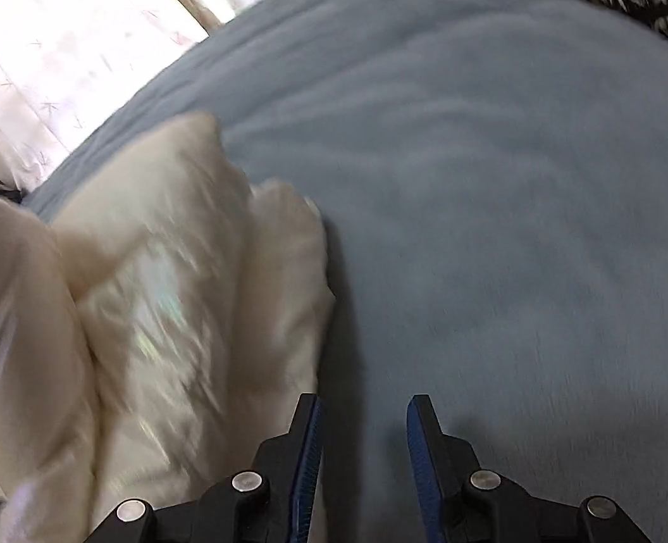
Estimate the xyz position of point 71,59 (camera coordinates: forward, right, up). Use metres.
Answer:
(1.042, -0.973, 0.806)

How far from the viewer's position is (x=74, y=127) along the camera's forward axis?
121.2 centimetres

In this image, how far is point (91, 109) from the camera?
3.903 ft

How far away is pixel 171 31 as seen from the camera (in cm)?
108.6

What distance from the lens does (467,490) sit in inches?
2.68

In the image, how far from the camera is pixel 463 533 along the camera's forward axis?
0.06m

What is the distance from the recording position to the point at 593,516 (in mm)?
53

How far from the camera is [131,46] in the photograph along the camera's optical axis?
1085mm

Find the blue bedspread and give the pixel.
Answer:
[567, 227]

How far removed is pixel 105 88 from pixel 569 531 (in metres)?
1.60

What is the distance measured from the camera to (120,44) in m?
1.07

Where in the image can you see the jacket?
[144,309]

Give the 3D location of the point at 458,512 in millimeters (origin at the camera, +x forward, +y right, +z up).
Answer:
(66, 25, -49)
